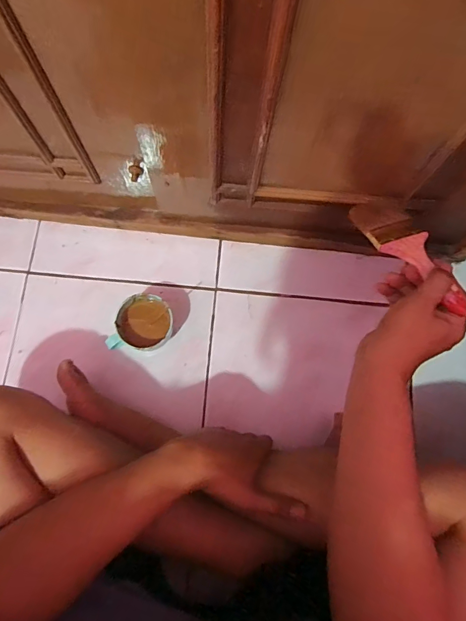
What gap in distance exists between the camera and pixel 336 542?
1.177 feet

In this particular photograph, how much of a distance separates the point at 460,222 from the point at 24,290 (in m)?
0.649

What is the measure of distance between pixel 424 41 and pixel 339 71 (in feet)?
0.204

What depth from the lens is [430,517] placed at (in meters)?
0.374

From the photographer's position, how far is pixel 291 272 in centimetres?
63.0

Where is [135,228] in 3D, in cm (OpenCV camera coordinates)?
(-16.2, -13.6, 63.6)

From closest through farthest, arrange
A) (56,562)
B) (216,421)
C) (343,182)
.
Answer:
(56,562) → (343,182) → (216,421)

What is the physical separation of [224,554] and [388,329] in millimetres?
308

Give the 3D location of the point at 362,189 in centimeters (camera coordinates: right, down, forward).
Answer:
(15.7, -14.7, 48.0)

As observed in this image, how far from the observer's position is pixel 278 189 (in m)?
0.486

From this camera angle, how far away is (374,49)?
305mm

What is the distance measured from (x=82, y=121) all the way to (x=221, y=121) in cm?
38.6

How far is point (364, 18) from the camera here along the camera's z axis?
0.916 feet

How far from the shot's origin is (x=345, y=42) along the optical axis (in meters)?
0.299

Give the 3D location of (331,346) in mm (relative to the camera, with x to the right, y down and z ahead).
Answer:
(144, 53, 582)

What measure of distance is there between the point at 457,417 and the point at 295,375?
0.258 meters

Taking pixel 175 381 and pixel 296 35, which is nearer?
pixel 296 35

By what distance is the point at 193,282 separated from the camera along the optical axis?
634 millimetres

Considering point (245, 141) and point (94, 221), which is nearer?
point (245, 141)

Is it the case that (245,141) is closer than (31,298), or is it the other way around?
(245,141)

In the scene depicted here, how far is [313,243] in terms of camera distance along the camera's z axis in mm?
607

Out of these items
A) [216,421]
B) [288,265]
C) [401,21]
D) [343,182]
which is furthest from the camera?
[288,265]

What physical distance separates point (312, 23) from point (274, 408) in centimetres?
45.6
